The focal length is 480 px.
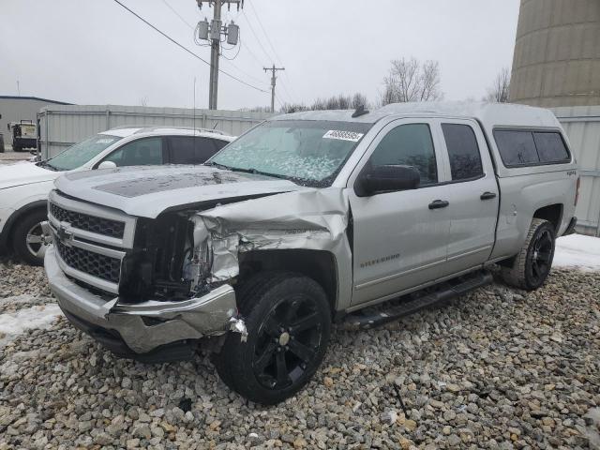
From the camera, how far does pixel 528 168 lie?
505cm

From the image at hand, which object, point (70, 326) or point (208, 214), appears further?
point (70, 326)

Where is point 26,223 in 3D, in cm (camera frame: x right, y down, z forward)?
(-302, -2, 536)

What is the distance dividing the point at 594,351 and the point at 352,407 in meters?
2.37

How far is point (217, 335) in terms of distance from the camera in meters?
2.68

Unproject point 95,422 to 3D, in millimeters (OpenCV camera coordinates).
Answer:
(-1224, 1179, 2893)

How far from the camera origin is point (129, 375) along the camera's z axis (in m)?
3.35

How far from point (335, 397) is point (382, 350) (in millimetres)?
804

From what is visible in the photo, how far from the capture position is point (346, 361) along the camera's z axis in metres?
3.72

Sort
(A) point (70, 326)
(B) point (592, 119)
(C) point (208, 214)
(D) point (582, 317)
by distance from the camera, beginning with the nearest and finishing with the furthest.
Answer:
(C) point (208, 214), (A) point (70, 326), (D) point (582, 317), (B) point (592, 119)

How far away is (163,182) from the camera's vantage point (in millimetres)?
3035

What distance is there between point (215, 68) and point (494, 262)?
14.6 metres

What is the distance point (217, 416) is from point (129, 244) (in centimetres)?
125

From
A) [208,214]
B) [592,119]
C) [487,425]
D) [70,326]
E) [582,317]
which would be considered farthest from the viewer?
[592,119]

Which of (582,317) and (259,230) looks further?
(582,317)

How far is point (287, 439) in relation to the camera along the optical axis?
284 cm

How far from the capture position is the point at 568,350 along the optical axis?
4.12m

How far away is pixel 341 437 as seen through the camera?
2.89 metres

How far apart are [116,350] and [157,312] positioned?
43 cm

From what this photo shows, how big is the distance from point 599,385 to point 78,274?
368 cm

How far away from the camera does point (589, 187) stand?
935cm

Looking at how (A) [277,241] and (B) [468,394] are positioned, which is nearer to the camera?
(A) [277,241]

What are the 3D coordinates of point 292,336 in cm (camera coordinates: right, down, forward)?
(-4, 70, 307)
